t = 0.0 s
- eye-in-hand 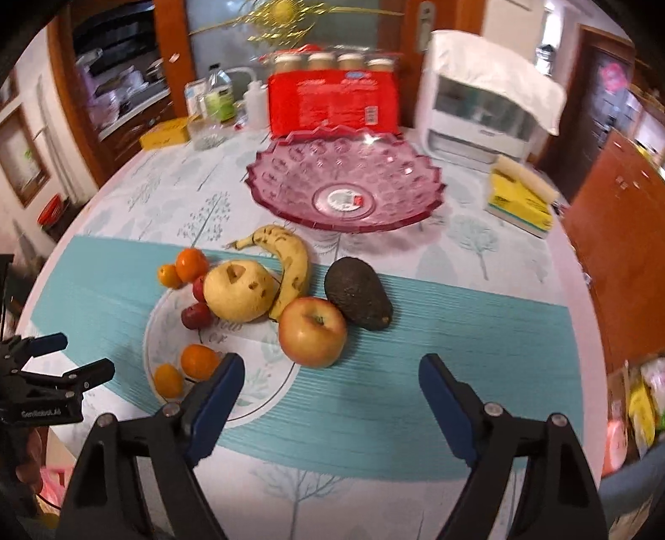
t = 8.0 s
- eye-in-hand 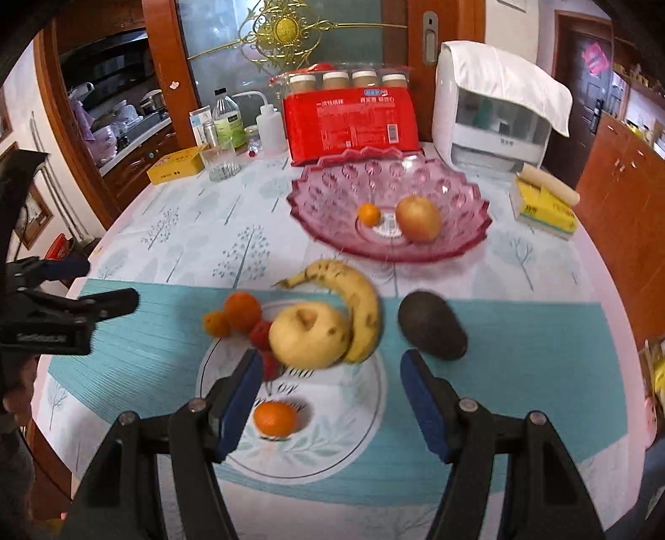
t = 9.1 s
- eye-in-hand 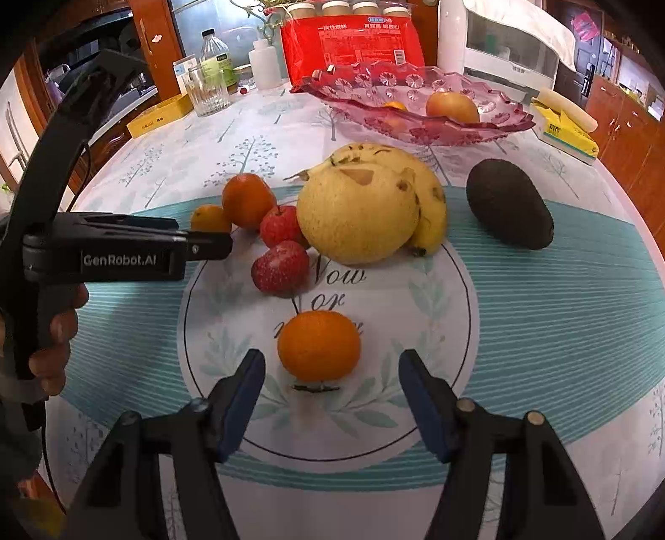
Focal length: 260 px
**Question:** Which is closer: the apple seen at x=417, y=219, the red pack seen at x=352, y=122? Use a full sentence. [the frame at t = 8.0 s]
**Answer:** The apple seen at x=417, y=219 and the red pack seen at x=352, y=122 differ in depth, and the closer of them is the apple.

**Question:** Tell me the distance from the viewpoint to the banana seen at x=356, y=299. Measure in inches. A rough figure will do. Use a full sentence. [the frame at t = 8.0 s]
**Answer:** The depth at the banana seen at x=356, y=299 is 11 inches.

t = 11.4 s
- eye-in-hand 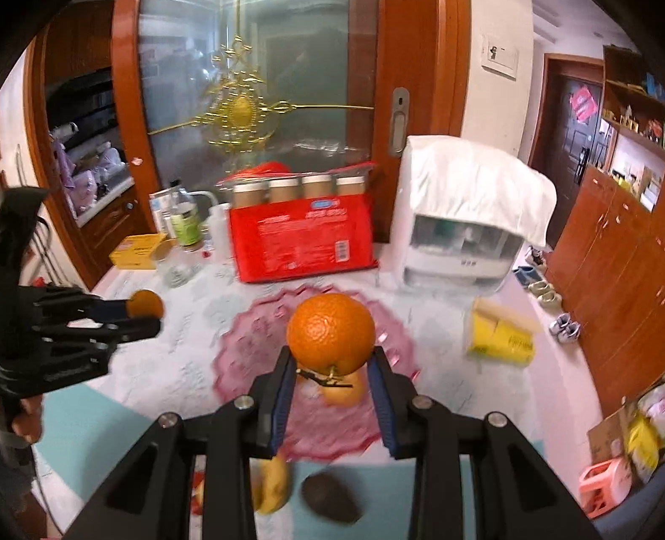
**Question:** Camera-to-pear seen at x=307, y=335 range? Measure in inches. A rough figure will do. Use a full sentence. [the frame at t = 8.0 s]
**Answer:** The pear seen at x=307, y=335 appears at a camera distance of 8 inches.

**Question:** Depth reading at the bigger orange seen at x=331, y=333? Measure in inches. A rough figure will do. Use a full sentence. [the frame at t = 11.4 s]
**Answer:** The picture puts the bigger orange seen at x=331, y=333 at a depth of 4 inches.

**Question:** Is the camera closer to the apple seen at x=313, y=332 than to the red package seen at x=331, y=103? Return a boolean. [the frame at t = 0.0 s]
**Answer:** True

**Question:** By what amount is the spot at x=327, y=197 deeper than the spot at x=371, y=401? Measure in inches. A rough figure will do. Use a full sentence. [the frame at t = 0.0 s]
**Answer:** How much farther the spot at x=327, y=197 is than the spot at x=371, y=401 from the camera: 7 inches.

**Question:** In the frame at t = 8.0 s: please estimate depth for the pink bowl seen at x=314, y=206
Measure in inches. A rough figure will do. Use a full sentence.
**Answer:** Relative to the camera, the pink bowl seen at x=314, y=206 sits at a depth of 14 inches.

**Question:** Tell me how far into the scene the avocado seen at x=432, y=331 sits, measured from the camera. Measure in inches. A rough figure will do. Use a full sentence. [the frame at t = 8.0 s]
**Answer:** Measured from the camera, the avocado seen at x=432, y=331 is 9 inches away.

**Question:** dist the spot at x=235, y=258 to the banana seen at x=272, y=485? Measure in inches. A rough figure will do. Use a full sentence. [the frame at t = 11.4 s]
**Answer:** The vector from the spot at x=235, y=258 to the banana seen at x=272, y=485 has a length of 16 inches.

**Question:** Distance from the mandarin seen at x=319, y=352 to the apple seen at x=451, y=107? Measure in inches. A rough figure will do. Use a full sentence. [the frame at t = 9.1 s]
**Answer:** From the apple seen at x=451, y=107 to the mandarin seen at x=319, y=352 it is 11 inches.

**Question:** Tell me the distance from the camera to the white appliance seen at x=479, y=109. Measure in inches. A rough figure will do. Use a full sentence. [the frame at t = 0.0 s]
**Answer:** The estimated depth of the white appliance seen at x=479, y=109 from the camera is 15 inches.

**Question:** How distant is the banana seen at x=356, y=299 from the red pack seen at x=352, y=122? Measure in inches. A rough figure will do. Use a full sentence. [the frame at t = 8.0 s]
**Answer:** Measured point to point, the red pack seen at x=352, y=122 and the banana seen at x=356, y=299 are 15 inches apart.

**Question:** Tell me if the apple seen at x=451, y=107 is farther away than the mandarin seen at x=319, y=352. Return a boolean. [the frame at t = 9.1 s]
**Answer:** True

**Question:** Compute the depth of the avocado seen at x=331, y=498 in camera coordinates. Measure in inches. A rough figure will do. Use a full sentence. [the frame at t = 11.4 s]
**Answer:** Along the camera's viewing axis, the avocado seen at x=331, y=498 is 8 inches out.

